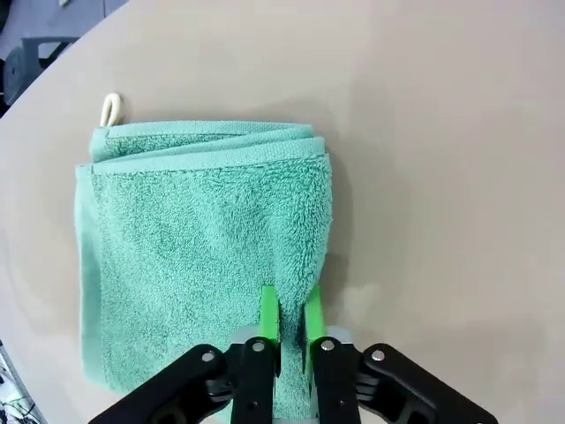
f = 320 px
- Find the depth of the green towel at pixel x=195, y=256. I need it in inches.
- Maybe 5.9 in.
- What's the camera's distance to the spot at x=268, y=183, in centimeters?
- Depth: 12.9 cm.
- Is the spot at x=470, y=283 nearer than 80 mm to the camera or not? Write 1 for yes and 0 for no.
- 0
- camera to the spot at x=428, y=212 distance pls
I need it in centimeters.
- 13.7 cm.
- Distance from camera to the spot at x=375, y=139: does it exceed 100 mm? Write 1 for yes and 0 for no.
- 1
